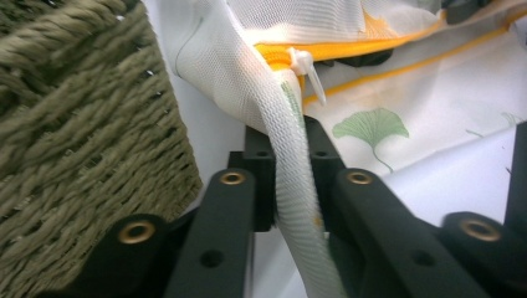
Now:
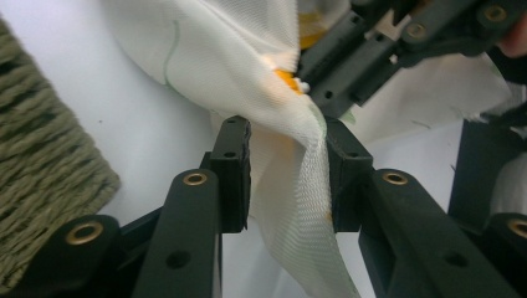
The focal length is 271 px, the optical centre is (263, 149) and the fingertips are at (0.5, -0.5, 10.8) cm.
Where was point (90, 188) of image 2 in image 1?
[184, 188]
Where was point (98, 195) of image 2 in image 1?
[188, 195]
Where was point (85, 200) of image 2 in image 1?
[179, 199]
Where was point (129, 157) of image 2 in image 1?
[208, 163]
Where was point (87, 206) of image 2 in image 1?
[180, 204]
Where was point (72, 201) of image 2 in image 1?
[172, 199]
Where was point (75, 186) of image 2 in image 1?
[175, 187]
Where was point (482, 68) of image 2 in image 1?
out of view
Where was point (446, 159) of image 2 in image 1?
[501, 162]
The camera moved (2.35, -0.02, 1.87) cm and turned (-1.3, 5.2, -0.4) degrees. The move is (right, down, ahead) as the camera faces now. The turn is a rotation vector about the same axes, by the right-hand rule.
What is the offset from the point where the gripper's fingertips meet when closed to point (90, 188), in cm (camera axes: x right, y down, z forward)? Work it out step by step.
Match in image 1: (184, 188)
Lens distortion: small
Without the rotation = (184, 188) rotated by (1.3, -5.2, 0.4) degrees = (157, 182)
Shift in x = 157 - 90 = 67 px
Pixels from centre = 157 - 263 = -106 px
Depth = (focal length * move right - pixels from centre * move ahead) / shift = (271 * 2.35 - (-106) * 1.87) / 67 = (636.85 - (-198.22)) / 67 = 835.07 / 67 = 12.5 cm
Right of the camera = (x - centre x) * depth / focal length = (90 - 263) * 12.5 / 271 = -8.0 cm
Down from the camera = (y - centre y) * depth / focal length = (188 - 149) * 12.5 / 271 = 1.8 cm
From the fingertips = (right, down, depth) - fingertips = (-8.0, 1.8, 12.5) - (0.5, -0.5, 10.8) = (-8.5, 2.3, 1.7) cm
Between the fingers? no
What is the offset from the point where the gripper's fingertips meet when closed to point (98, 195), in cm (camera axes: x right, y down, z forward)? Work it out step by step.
Match in image 1: (188, 195)
Lens distortion: small
Without the rotation = (188, 195) rotated by (1.3, -5.2, 0.4) degrees = (161, 189)
Shift in x = 161 - 98 = 63 px
Pixels from centre = 161 - 263 = -102 px
Depth = (focal length * move right - pixels from centre * move ahead) / shift = (271 * 2.35 - (-102) * 1.87) / 63 = (636.85 - (-190.74)) / 63 = 827.59 / 63 = 13.1 cm
Right of the camera = (x - centre x) * depth / focal length = (98 - 263) * 13.1 / 271 = -8.0 cm
Down from the camera = (y - centre y) * depth / focal length = (195 - 149) * 13.1 / 271 = 2.2 cm
From the fingertips = (right, down, depth) - fingertips = (-8.0, 2.2, 13.1) - (0.5, -0.5, 10.8) = (-8.5, 2.7, 2.3) cm
Between the fingers? no
